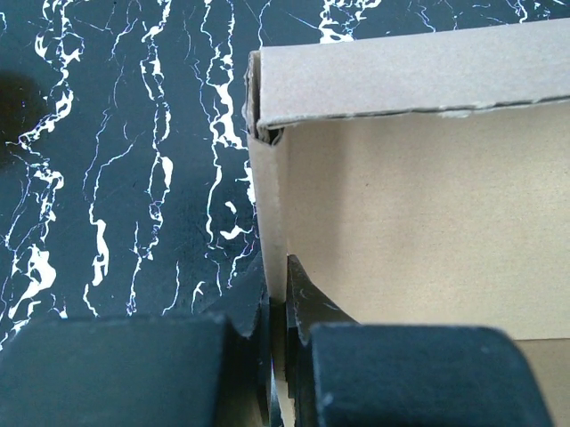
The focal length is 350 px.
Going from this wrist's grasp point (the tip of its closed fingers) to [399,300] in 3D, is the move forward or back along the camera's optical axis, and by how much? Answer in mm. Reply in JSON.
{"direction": "forward", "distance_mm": 38}

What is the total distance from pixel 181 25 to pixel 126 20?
0.058 meters

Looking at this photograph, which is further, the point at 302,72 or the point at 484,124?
the point at 484,124

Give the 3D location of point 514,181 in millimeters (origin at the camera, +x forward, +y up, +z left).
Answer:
(157, 16, -104)

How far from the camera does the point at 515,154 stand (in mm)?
151

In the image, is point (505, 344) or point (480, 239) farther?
point (480, 239)

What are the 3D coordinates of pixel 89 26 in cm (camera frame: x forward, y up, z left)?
(32.9, 18.3, 18.8)

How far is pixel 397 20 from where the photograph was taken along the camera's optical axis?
284mm

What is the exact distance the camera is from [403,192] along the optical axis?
0.522 feet

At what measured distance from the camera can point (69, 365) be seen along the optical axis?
0.032m

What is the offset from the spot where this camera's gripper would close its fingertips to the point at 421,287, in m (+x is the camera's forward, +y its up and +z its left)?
(0.035, -0.018, -0.074)

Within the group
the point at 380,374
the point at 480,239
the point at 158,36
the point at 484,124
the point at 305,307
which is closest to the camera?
the point at 380,374

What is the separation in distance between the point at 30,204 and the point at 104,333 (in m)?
0.326

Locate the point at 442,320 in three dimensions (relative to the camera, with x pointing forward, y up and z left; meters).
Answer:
(0.195, -0.059, -0.088)

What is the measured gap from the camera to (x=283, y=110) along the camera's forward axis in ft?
0.264

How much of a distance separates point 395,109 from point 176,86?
0.871 feet

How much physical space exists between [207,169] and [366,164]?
0.159m

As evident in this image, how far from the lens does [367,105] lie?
81 millimetres

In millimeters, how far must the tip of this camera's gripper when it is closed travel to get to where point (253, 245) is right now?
110

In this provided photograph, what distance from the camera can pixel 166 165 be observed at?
0.927ft

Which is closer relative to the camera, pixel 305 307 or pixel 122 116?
pixel 305 307

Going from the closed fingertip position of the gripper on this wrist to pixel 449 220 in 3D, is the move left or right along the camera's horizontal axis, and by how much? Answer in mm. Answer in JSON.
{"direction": "right", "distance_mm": 80}

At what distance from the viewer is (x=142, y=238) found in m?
0.271

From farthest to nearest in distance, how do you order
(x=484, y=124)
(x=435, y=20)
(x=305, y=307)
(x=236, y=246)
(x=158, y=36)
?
(x=158, y=36)
(x=435, y=20)
(x=236, y=246)
(x=484, y=124)
(x=305, y=307)

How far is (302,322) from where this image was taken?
0.249 ft

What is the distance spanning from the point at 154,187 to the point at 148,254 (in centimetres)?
5.5

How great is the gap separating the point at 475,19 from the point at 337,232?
235 mm
